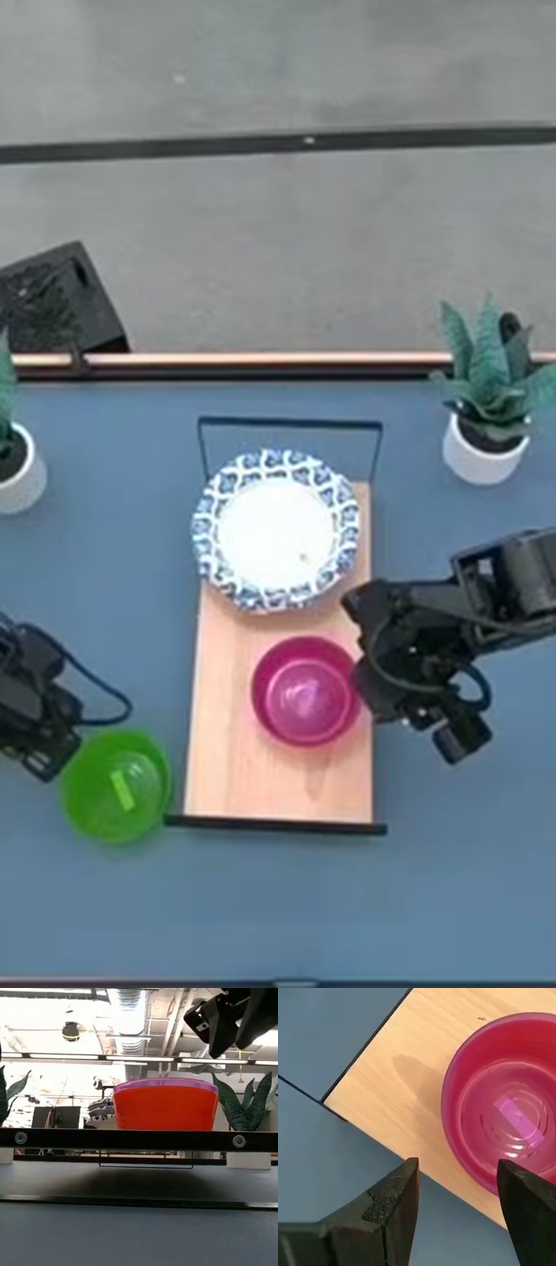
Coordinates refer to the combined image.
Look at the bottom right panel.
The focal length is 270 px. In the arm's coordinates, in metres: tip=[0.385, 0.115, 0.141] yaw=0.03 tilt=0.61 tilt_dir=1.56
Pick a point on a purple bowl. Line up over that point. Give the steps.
Purple bowl: pixel (540, 1105)
Where the gripper would land: (443, 1180)
Error right in the picture ≈ 0.073 m
Error up in the picture ≈ 0.055 m
Picture right, in the arm's axes = (cos(yaw), sin(yaw)) = (cos(0.03), sin(0.03)) = (1.000, 0.030)
Picture up, in the arm's axes = (-sin(yaw), cos(yaw)) = (-0.030, 1.000)
Move = error right × picture right + error up × picture up = 0.073 × (1.000, 0.030) + 0.055 × (-0.030, 1.000) = (0.071, 0.057) m
New position = tip + move = (0.385, 0.115) + (0.071, 0.057) = (0.456, 0.172) m
Length of the move = √(0.071² + 0.057²) = 0.091 m
Lined up before the move (within 0.02 m)? 0.091 ≥ 0.02, so no
